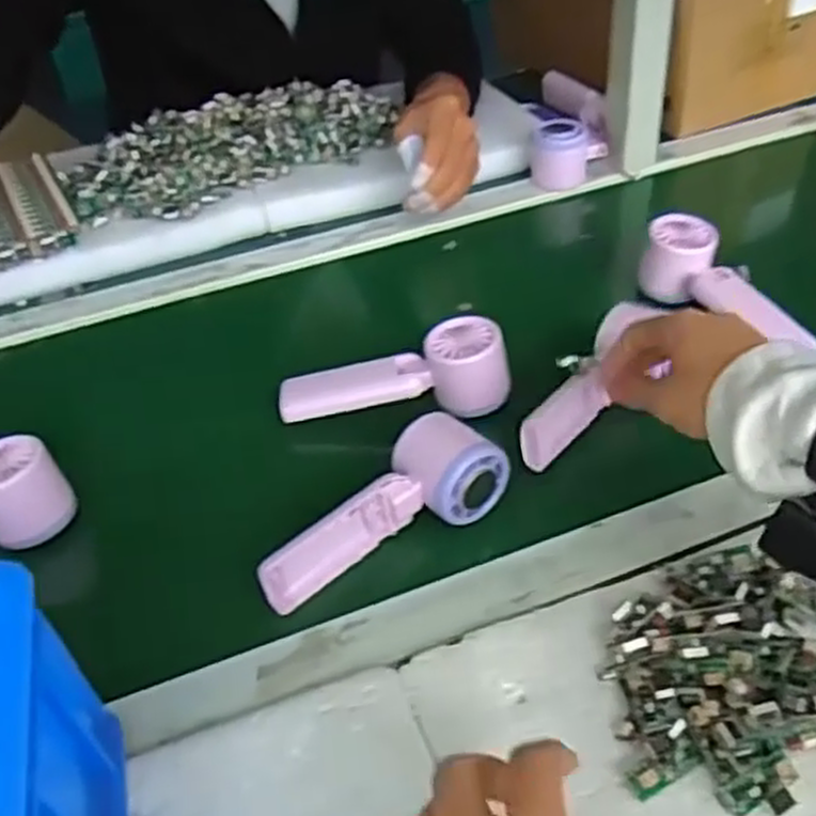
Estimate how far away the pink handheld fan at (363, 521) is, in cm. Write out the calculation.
Edges: (279, 615), (476, 432)
Actual size ≈ 17.0 cm
Size in pixels = √((476 - 279)² + (615 - 432)²) = 269 px
Focal length ≈ 850 px
Depth = focal length × actual size / size in pixels = 850 × 17.0 / 269 = 53.7 cm
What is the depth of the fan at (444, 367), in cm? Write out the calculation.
Edges: (280, 385), (511, 378)
Actual size ≈ 16.8 cm
Size in pixels = √((511 - 280)² + (385 - 378)²) = 231 px
Depth = focal length × actual size / size in pixels = 850 × 16.8 / 231 = 61.8 cm
